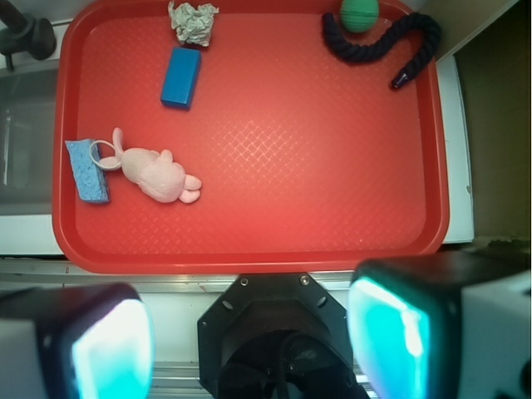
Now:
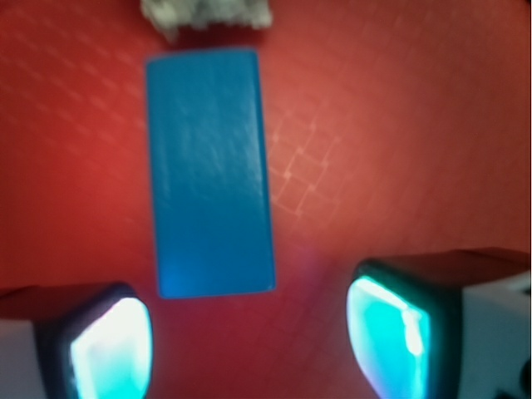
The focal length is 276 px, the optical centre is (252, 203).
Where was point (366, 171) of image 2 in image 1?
[224, 92]
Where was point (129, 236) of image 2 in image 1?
[154, 91]
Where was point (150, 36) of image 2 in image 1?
[177, 42]
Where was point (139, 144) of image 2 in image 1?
[165, 69]
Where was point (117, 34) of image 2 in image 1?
[168, 39]
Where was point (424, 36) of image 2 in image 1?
[255, 60]
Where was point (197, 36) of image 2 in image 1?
[189, 46]
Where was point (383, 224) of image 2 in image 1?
[224, 107]
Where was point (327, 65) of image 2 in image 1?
[222, 62]
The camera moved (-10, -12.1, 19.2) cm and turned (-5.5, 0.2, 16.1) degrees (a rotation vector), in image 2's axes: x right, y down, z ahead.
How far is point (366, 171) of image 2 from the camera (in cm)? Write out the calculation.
Same point in image 1: (224, 92)
Lens distortion: small
Without the rotation = (224, 92) rotated by (5.5, -0.2, -16.1) degrees = (187, 73)
Disparity in x = 187 − 366 = -179 px
Pixels from centre = 187 − 252 = -65 px
Depth = (focal length × move right − pixels from centre × move ahead) ÷ disparity = (276 × (-10) − (-65) × 19.2) ÷ (-179) = (-2760 − (-1248)) ÷ (-179) = -1512 ÷ (-179) = 8.4 cm
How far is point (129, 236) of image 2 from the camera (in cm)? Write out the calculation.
Same point in image 1: (154, 91)
Lens distortion: small
Without the rotation = (154, 91) rotated by (5.5, -0.2, -16.1) degrees = (117, 93)
Disparity in y = 93 − 236 = -143 px
Pixels from centre = 93 − 203 = -110 px
Depth = (focal length × move down − pixels from centre × move ahead) ÷ disparity = (276 × (-12.1) − (-110) × 19.2) ÷ (-143) = (-3339.6 − (-2112)) ÷ (-143) = -1227.6 ÷ (-143) = 8.6 cm
